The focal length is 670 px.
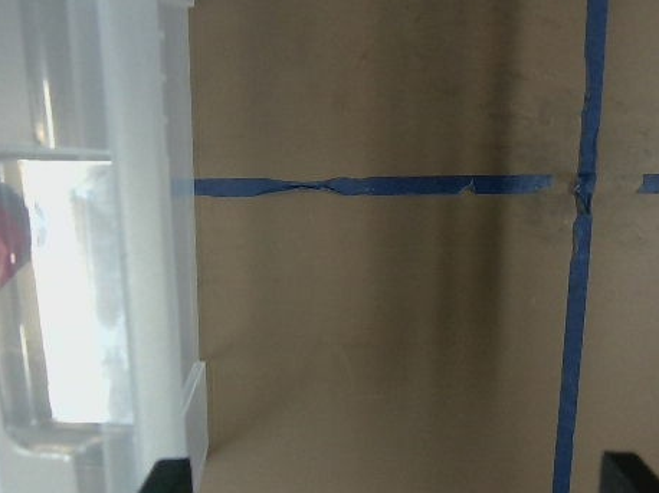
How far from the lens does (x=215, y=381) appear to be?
0.391 metres

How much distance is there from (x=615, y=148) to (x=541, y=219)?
0.168ft

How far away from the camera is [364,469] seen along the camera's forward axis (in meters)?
0.401

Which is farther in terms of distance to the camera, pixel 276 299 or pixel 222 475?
pixel 222 475

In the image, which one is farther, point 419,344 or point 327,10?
point 419,344

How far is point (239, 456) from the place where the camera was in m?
0.404

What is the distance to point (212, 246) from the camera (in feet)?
1.210

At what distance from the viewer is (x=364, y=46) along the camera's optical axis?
33.5cm

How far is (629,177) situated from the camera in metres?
0.345

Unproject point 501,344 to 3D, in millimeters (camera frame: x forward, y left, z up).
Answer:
(374, -96, -55)

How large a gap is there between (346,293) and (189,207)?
0.320 ft

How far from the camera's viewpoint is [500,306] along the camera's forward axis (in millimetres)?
368

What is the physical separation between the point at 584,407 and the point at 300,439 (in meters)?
0.166

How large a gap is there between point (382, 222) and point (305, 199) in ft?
0.140

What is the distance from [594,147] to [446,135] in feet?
0.251

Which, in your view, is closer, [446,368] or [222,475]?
[446,368]

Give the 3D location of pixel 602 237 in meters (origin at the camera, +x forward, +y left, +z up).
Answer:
(0.354, -0.145, 0.005)

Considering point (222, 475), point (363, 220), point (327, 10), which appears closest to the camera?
point (327, 10)

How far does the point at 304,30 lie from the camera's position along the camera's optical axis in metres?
0.335

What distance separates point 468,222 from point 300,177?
93mm

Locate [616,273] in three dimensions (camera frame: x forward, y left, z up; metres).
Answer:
(0.359, -0.155, -0.015)

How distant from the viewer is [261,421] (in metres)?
0.397

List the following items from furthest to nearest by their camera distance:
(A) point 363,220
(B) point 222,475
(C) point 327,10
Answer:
1. (B) point 222,475
2. (A) point 363,220
3. (C) point 327,10
